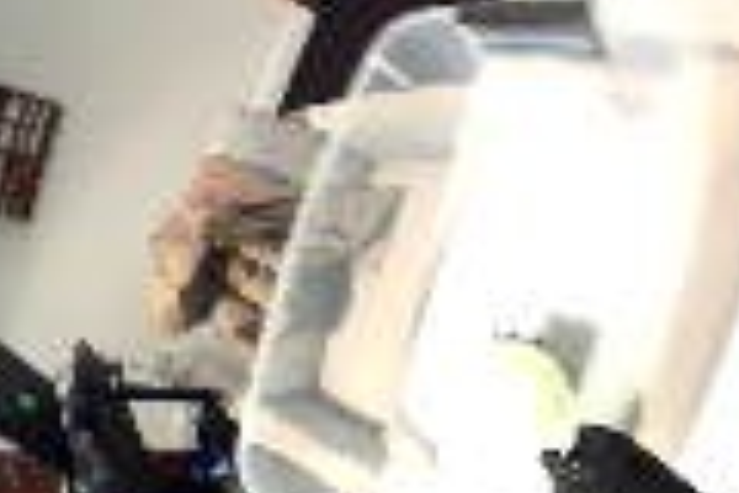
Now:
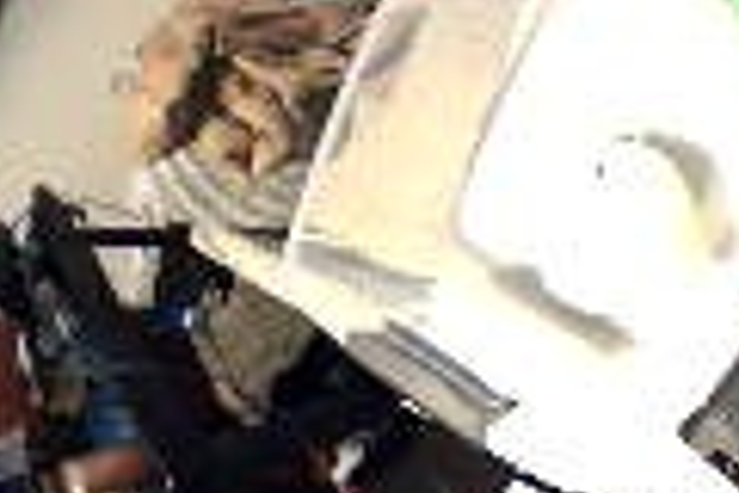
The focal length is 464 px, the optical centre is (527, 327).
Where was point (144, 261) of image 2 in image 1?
[186, 414]
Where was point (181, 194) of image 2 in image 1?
[204, 362]
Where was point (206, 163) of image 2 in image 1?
[219, 337]
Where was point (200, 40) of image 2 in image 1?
[205, 231]
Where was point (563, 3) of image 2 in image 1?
[471, 200]
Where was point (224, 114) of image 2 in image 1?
[233, 294]
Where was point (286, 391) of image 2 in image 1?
out of view
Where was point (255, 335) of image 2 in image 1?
hidden
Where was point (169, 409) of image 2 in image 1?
out of view
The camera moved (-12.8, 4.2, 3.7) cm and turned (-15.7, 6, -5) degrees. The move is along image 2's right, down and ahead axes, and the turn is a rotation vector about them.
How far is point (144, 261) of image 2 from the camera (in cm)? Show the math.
Match in image 1: (186, 414)
Lens distortion: too large to triangulate
Depth by eye ≈ 188.9 cm
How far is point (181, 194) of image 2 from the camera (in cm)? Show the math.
Match in image 1: (204, 362)
Lens distortion: too large to triangulate
Depth by eye ≈ 75.6 cm
